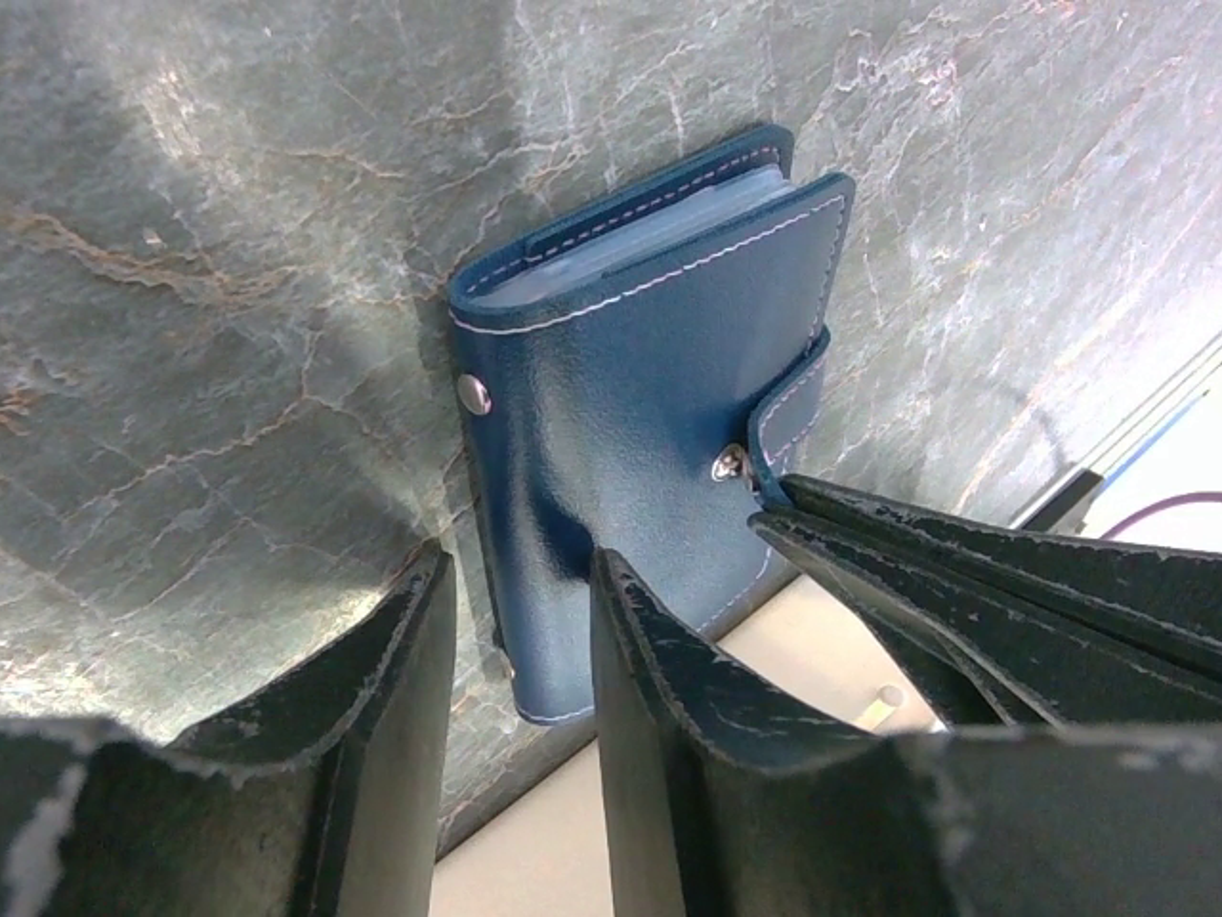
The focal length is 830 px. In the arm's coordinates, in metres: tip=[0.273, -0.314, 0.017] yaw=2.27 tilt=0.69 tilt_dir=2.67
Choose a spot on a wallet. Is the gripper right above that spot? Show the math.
Wallet: pixel (642, 363)
Where the gripper would land: (518, 564)
Error right in the image ~ 0.019 m
Error up in the image ~ 0.038 m
Image right, in the arm's axes = (cos(yaw), sin(yaw)) = (cos(2.27), sin(2.27)) = (-0.644, 0.765)
Image up, in the arm's axes = (-sin(yaw), cos(yaw)) = (-0.765, -0.644)
Move = error right * image right + error up * image up = 0.019 * (-0.644, 0.765) + 0.038 * (-0.765, -0.644) = (-0.041, -0.010) m
Target = tip + move = (0.273, -0.314) + (-0.041, -0.010) = (0.232, -0.324) m
Distance to move = sqrt((-0.041)**2 + (-0.010)**2) = 0.042 m
Lined up (within 0.02 m)? 0.042 >= 0.02, so no
